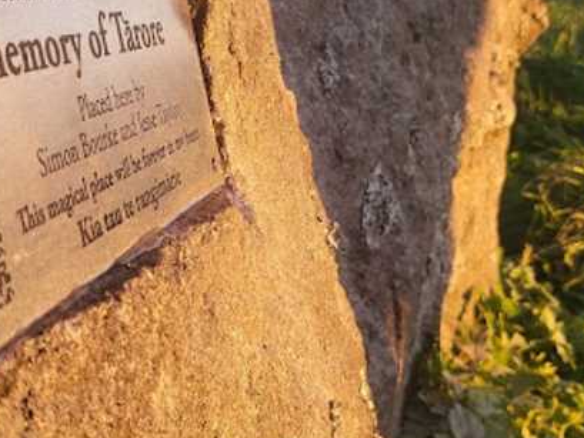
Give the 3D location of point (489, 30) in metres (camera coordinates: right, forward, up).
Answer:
(0.72, 3.95, 0.69)

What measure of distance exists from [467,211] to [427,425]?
99 cm

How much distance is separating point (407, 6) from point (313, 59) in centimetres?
71

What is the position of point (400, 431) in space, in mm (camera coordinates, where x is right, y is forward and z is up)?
(302, 3064, -595)

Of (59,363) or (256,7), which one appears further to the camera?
(256,7)

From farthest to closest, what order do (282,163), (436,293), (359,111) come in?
1. (436,293)
2. (359,111)
3. (282,163)

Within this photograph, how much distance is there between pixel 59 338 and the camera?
3.56 ft

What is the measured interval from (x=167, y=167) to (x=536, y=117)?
4.79 metres

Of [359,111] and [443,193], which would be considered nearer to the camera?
[359,111]

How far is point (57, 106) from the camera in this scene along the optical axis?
116cm

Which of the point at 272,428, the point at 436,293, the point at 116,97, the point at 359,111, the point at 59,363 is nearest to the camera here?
the point at 59,363

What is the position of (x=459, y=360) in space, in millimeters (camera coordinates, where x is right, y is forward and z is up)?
(546, 3582, -462)

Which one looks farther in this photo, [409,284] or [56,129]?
[409,284]

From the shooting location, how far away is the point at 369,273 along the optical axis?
9.39ft

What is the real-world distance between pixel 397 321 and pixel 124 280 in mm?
1785

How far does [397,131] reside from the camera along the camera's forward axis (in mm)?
3110

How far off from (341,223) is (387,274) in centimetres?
24

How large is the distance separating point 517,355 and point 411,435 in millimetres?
734

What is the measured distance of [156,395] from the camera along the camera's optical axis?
1249 mm

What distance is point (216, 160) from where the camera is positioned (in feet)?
5.36

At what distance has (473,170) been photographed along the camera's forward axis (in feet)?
12.8

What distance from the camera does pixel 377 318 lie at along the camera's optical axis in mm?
2840

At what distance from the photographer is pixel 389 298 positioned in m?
2.92
